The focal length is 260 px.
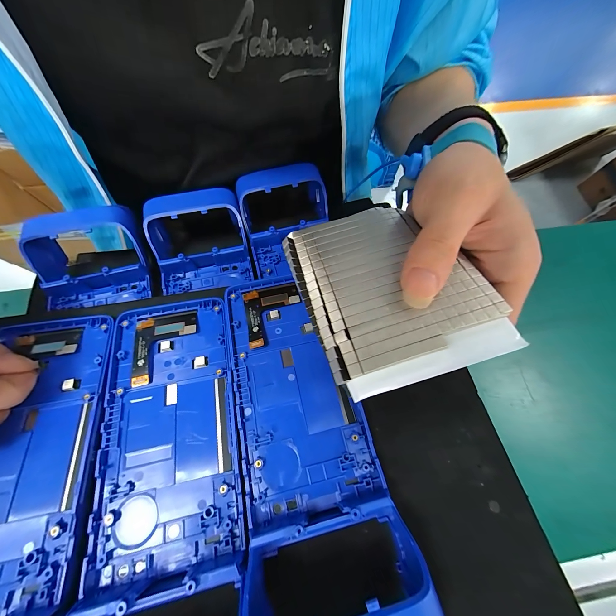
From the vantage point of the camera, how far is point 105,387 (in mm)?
173

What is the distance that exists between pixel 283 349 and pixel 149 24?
0.200 meters

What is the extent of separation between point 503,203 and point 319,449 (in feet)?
0.565

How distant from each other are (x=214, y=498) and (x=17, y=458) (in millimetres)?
122

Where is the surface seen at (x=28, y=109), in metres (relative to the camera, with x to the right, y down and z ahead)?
(-0.188, -0.134, 0.175)

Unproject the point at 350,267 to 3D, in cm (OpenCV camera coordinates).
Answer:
(2.5, -2.4, 15.5)

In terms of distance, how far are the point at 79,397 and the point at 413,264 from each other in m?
0.225

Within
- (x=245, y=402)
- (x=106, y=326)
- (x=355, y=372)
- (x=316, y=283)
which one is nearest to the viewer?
(x=355, y=372)

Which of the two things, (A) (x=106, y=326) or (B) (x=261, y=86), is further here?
(A) (x=106, y=326)

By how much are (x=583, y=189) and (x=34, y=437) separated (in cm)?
244.5

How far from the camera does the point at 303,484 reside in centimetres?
15.5

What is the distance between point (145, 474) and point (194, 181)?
0.230 meters

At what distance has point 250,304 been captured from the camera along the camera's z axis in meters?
0.207

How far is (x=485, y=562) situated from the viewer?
15.1cm

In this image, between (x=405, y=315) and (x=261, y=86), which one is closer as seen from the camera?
(x=405, y=315)

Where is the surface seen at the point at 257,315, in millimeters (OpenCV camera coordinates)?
(-39, 6, 202)

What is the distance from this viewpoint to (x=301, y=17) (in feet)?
0.481

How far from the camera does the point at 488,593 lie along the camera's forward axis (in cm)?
14.7

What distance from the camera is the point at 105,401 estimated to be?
169mm

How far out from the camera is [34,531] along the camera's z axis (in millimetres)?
140

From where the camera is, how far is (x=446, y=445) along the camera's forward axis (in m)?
0.173

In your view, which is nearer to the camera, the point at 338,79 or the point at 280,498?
the point at 280,498

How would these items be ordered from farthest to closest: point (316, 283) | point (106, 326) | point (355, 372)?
point (106, 326), point (316, 283), point (355, 372)
